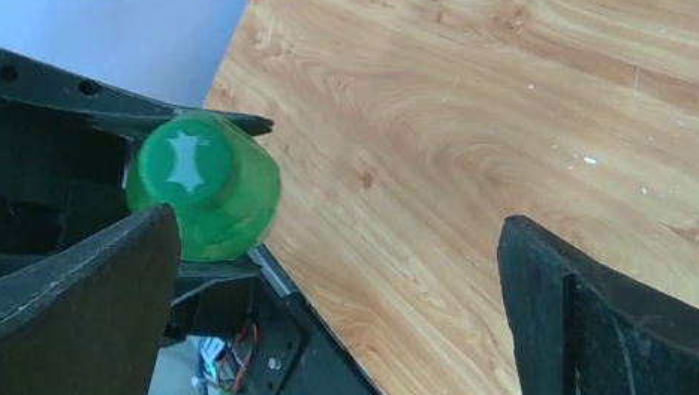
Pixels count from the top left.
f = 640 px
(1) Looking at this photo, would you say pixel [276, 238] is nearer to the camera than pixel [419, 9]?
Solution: No.
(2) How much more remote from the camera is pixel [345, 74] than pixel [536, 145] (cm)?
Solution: 17.5 centimeters.
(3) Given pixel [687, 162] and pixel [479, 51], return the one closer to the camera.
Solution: Pixel [687, 162].
